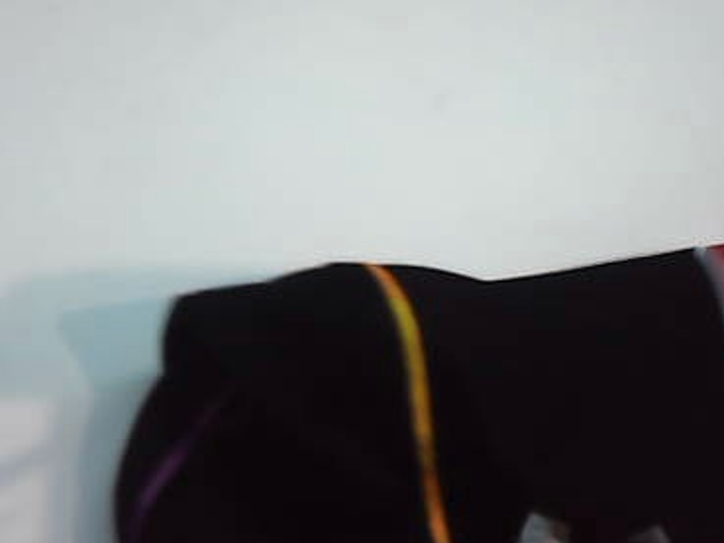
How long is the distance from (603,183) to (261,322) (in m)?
0.12

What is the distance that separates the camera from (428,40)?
0.822ft

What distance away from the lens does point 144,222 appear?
0.21 m

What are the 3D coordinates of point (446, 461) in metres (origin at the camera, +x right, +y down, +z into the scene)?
(0.017, 0.039, 0.184)

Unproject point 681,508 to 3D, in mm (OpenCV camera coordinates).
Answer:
(69, 51, 189)

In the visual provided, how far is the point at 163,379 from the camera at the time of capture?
17.9cm

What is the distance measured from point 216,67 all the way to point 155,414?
0.303ft

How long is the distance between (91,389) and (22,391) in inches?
0.52

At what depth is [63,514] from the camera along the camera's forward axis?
18.5cm

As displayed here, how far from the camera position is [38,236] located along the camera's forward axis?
0.656ft

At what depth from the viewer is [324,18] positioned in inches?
9.51

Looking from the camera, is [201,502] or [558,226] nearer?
[201,502]

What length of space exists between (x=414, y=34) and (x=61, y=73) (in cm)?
9.4

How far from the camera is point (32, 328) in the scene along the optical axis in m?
0.19

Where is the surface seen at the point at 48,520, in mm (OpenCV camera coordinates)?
(-62, 50, 183)

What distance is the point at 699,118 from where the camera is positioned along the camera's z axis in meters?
0.28

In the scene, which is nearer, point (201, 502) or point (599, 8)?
point (201, 502)

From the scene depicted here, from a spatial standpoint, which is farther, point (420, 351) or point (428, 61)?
point (428, 61)

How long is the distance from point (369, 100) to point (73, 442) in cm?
11.3

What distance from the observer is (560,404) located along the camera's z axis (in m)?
0.19
